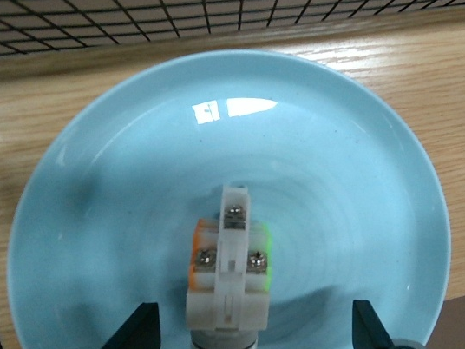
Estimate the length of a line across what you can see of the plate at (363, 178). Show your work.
Real span ≈ 17.6 cm
Edges: (14, 218), (448, 218)
Span in pixels = 448 - 14 = 434 px
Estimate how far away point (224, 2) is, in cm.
12.0
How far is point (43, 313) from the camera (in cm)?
13.4
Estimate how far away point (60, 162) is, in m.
0.12
